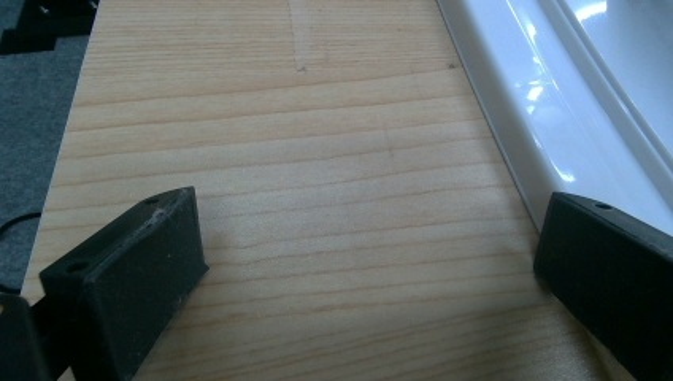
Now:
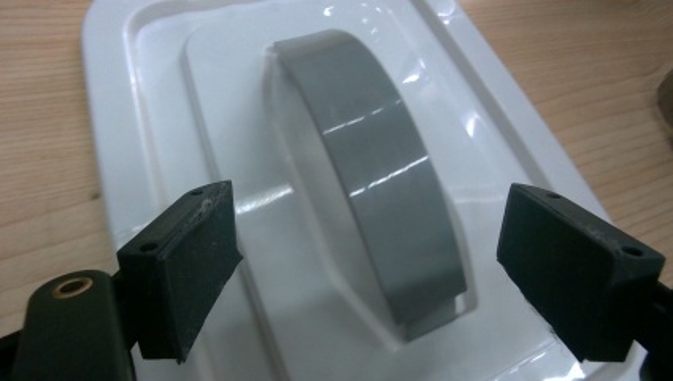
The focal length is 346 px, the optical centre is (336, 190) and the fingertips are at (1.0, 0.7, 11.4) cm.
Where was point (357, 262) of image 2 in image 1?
out of view
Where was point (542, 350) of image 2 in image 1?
out of view
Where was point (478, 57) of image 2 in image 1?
out of view
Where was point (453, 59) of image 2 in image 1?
out of view
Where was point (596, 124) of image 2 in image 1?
out of view
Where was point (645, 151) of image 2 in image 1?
out of view
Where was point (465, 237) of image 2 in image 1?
out of view
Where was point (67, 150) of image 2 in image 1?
[418, 26]
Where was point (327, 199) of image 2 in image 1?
out of view
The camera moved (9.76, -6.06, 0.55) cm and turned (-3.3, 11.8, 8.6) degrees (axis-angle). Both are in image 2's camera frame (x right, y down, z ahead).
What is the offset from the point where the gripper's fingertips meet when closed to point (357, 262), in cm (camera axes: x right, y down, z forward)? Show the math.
Match in image 1: out of view, so can't triangulate
Depth by eye ≈ 12.3 cm
Right of the camera = (x - centre x) × depth / focal length = (357 - 336) × 12.3 / 346 = 0.7 cm
Down from the camera = (y - centre y) × depth / focal length = (262 - 190) × 12.3 / 346 = 2.6 cm
From the fingertips = (right, down, depth) - fingertips = (0.7, 2.6, 12.3) - (1.0, 0.7, 11.4) = (-0.3, 1.9, 0.9) cm
Would the fingertips close on that exact spot? no
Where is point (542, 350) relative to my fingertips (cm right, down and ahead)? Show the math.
Match in image 1: out of view, so can't triangulate
Depth by eye ≈ 11.9 cm
Right of the camera = (x - centre x) × depth / focal length = (542 - 336) × 11.9 / 346 = 7.1 cm
Down from the camera = (y - centre y) × depth / focal length = (350 - 190) × 11.9 / 346 = 5.5 cm
From the fingertips = (right, down, depth) - fingertips = (7.1, 5.5, 11.9) - (1.0, 0.7, 11.4) = (6.1, 4.8, 0.5) cm
Would the fingertips close on that exact spot? no
